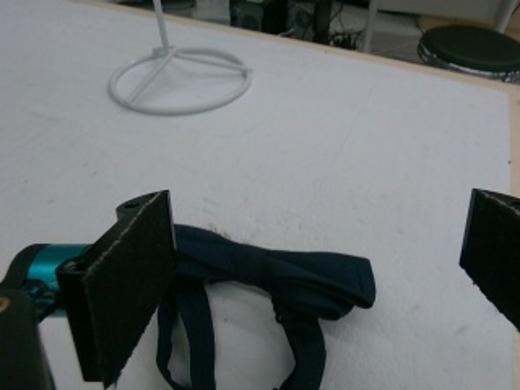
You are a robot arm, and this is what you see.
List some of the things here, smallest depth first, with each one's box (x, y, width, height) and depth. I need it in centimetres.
- dark navy bow tie: [158, 226, 217, 164]; 15.4 cm
- white metal stand: [109, 0, 143, 115]; 39.4 cm

